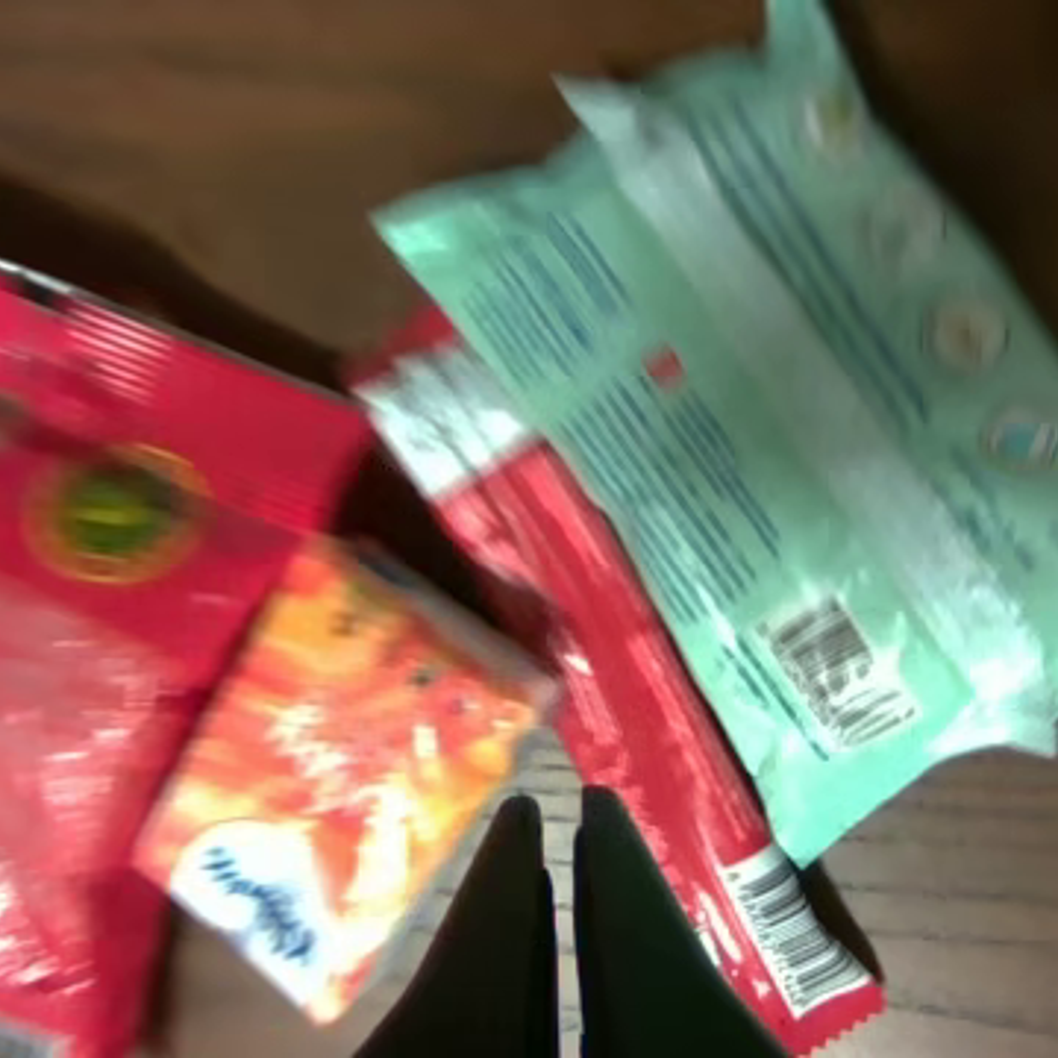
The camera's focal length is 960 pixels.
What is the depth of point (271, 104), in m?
0.19
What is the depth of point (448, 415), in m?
0.17
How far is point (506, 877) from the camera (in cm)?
7.4
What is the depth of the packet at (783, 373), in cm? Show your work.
Actual size ≈ 13.2 cm
Opposite edges: (580, 82), (1046, 750)
Size in the image = √((1046 − 580)² + (750 − 82)²) = 814 px
Depth = focal length × actual size / size in the image = 960 × 13.2 / 814 = 15.6 cm
